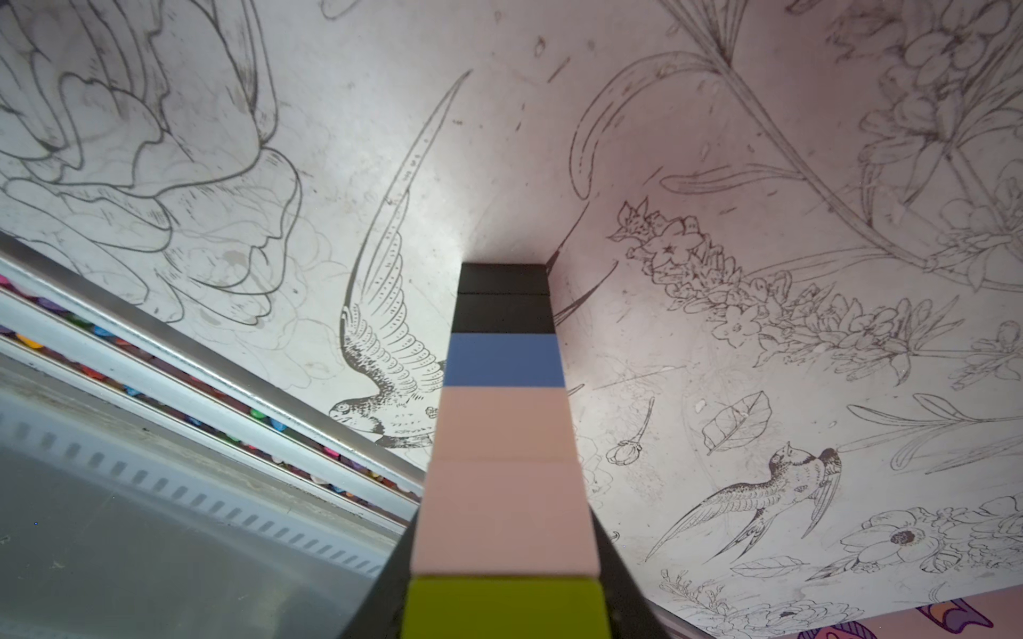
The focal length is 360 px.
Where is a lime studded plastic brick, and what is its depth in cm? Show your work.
Pixel: (453, 606)
Edges: (405, 608), (605, 608)
Apparent size = 605 − 405 = 200 px
Real size ≈ 3.2 cm
Depth = focal length × real size / apparent size = 360 × 3.2 / 200 = 5.8 cm
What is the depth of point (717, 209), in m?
0.124
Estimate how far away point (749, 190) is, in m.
0.120
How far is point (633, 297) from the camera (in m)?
0.145
